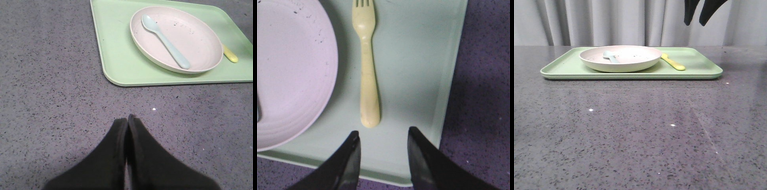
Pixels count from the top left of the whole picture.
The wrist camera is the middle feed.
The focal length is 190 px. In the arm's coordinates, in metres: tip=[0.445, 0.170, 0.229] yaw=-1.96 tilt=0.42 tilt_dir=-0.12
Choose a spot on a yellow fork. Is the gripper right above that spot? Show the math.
Yellow fork: pixel (366, 67)
Going straight down, the gripper lands at: (397, 122)
Offset right in the image ≈ -0.034 m
Offset up in the image ≈ 0.063 m
Image right, in the arm's axes = (cos(yaw), sin(yaw)) = (cos(-1.96), sin(-1.96)) = (-0.379, -0.925)
Image up, in the arm's axes = (-sin(yaw), cos(yaw)) = (0.925, -0.379)
Move = offset right × image right + offset up × image up = -0.034 × (-0.379, -0.925) + 0.063 × (0.925, -0.379) = (0.071, 0.008) m
Target = tip + move = (0.445, 0.170) + (0.071, 0.008) = (0.516, 0.178) m
Length of the move = √(0.071² + 0.008²) = 0.071 m
Lined up (within 0.02 m)? 0.071 ≥ 0.02, so no
